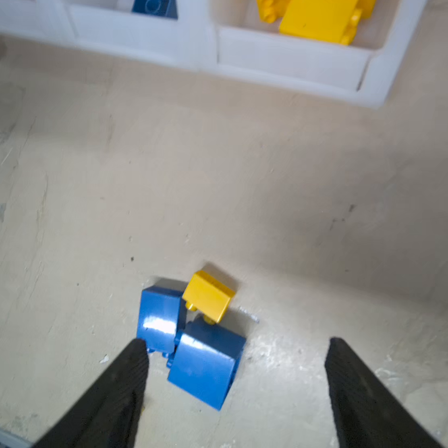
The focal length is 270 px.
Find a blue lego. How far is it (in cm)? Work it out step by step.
Location: (208, 356)
Edge pixels: (177, 346), (234, 375)
Size in the image = √((234 − 177)² + (375 − 346)²) = 64 px
Physical size ≈ 3.9 cm
Distance = focal length × physical size / size in the image = 270 × 3.9 / 64 = 16.5 cm
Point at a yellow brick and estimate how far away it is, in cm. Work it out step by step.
Location: (323, 13)
Edge pixels: (289, 5), (357, 24)
Size in the image = √((357 − 289)² + (24 − 5)²) = 71 px
Physical size ≈ 4.3 cm
Distance = focal length × physical size / size in the image = 270 × 4.3 / 71 = 16.4 cm
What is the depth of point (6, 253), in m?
0.257
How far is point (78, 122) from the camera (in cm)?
24.8
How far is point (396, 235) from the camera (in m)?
0.179
